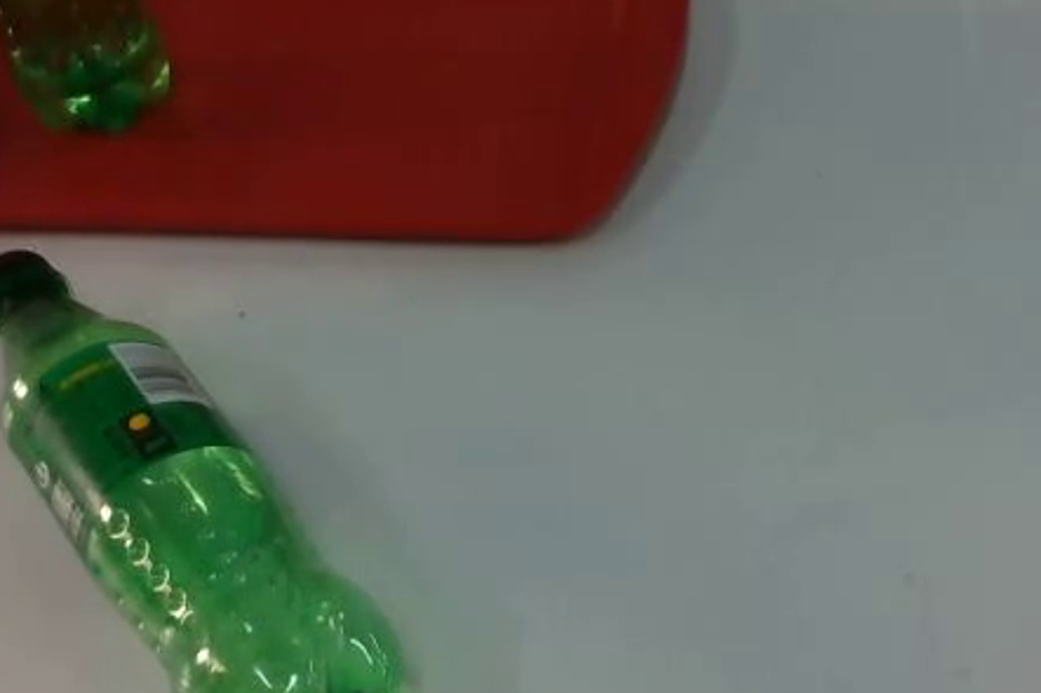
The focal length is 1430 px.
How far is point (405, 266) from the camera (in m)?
0.568
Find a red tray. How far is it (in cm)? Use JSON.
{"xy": [414, 55], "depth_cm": 65.3}
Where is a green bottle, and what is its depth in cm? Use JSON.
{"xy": [283, 665], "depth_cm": 40.1}
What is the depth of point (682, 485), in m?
0.490
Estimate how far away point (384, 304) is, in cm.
55.6
